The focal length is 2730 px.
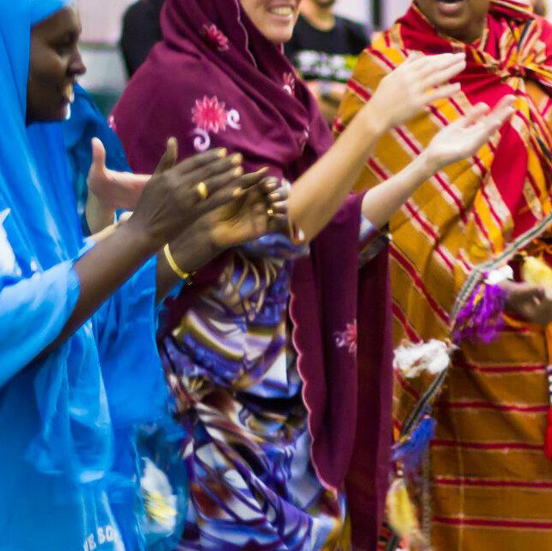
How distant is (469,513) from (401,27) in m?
1.18

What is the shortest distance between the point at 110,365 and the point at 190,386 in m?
0.87

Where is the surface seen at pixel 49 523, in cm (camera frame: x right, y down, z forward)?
(-35, 39, 426)

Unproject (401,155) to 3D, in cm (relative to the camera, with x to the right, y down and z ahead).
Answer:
(30, -28, 640)

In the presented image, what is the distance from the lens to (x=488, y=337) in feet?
20.6

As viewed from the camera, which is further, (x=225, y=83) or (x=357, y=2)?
(x=357, y=2)

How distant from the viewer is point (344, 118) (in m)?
6.59

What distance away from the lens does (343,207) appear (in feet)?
18.7

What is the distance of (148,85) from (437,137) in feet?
2.05

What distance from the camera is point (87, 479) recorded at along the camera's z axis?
14.1 ft

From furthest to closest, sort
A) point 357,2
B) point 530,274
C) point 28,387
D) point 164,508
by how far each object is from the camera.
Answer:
1. point 357,2
2. point 530,274
3. point 164,508
4. point 28,387

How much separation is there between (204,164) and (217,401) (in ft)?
4.45

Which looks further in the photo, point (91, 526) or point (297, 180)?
point (297, 180)

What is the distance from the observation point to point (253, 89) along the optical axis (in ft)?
18.6

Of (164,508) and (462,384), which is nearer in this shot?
(164,508)

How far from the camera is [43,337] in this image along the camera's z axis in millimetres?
4013

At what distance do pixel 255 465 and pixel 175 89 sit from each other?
2.60ft

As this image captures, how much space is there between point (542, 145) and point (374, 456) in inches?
37.6

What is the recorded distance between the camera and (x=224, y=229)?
15.4 ft

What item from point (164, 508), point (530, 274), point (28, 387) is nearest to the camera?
point (28, 387)

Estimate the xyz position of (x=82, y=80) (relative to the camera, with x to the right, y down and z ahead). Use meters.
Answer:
(-0.82, -0.83, 11.60)

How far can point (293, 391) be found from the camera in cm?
561

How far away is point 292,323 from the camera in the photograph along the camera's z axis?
5633 mm
